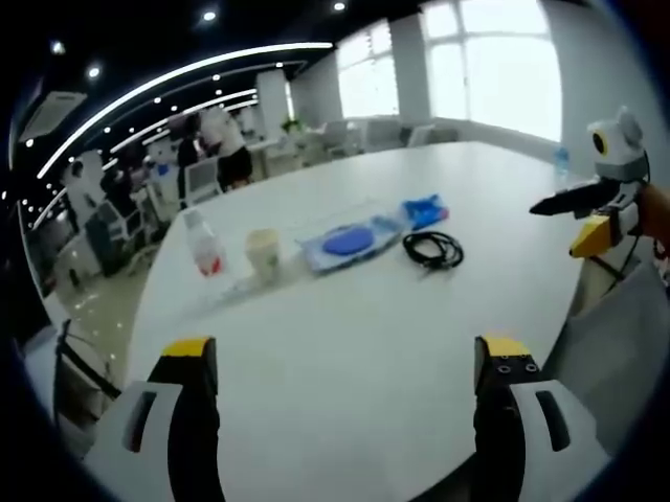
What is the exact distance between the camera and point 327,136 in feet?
9.368

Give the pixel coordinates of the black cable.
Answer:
(434, 250)

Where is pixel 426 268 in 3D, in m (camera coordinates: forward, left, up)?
(0.372, -0.147, -0.040)

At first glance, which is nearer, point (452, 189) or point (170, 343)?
point (170, 343)

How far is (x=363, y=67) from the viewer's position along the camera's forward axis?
295.2 centimetres

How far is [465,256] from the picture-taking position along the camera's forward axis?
0.381m

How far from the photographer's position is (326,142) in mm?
2894

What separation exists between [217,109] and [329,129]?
5.109 ft

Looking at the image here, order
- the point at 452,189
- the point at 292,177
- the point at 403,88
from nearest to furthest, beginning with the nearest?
1. the point at 452,189
2. the point at 292,177
3. the point at 403,88

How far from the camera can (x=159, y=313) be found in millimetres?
331

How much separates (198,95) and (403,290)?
267.21 inches

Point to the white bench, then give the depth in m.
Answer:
[345, 345], 0.267 m

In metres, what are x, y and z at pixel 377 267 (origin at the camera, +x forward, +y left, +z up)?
(0.394, -0.061, -0.038)

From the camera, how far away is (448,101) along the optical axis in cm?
205.3

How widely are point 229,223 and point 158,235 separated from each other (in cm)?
292.2

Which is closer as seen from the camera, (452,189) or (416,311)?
(416,311)

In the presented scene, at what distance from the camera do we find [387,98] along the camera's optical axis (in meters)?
2.887

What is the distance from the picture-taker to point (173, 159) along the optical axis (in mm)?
3603

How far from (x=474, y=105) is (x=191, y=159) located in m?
3.110
